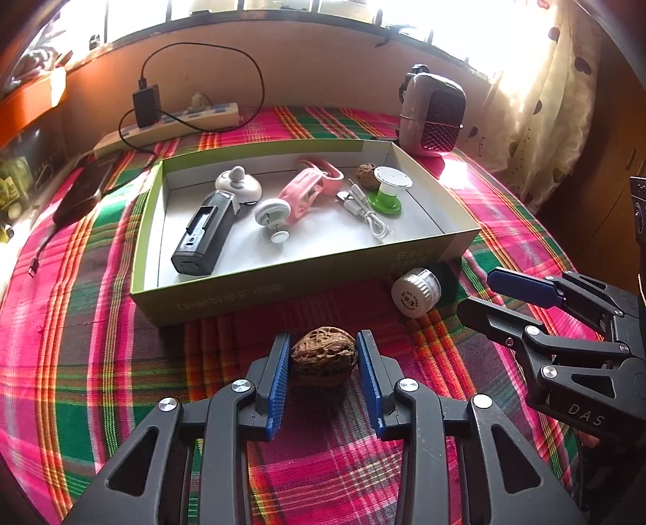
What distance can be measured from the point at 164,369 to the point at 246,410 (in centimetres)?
7.1

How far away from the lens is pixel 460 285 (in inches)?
6.91

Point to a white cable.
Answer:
[365,213]

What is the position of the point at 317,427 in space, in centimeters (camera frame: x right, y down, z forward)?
(-0.3, 7.4, 10.5)

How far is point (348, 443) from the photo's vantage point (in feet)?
0.333

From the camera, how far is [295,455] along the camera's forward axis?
9.5 centimetres

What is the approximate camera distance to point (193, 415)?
65 millimetres

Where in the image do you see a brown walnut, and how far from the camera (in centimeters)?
(324, 356), 10.2 centimeters

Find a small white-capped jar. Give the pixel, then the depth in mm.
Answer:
(416, 287), 134 mm

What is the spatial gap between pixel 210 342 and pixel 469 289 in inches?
7.40

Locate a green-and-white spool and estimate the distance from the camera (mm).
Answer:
[390,191], 200 mm

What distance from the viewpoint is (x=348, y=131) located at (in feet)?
1.155

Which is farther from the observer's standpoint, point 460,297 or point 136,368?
point 460,297

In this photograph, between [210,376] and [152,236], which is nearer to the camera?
[210,376]

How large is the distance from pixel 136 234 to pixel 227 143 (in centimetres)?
18.2

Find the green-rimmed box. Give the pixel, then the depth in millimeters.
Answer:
(226, 301), 125 millimeters

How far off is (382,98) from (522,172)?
1.667ft

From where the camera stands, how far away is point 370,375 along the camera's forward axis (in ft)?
0.279

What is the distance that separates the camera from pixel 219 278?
109 millimetres

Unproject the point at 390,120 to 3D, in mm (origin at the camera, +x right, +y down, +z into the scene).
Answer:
(150, -341, 460)

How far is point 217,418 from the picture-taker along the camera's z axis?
61 millimetres

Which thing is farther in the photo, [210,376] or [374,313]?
[374,313]
